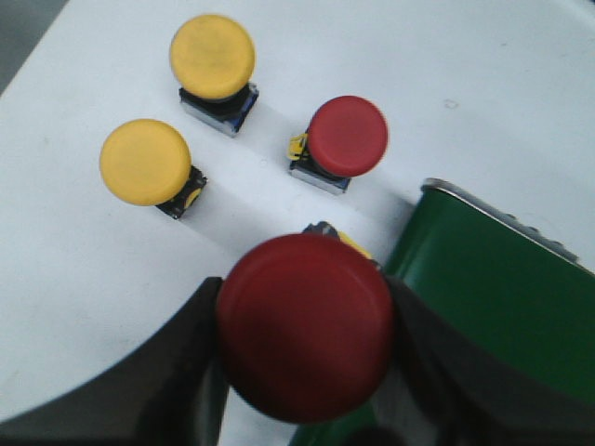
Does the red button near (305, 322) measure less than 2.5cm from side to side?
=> no
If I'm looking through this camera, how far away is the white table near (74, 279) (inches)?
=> 10.2in
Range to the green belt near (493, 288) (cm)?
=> 21.5cm
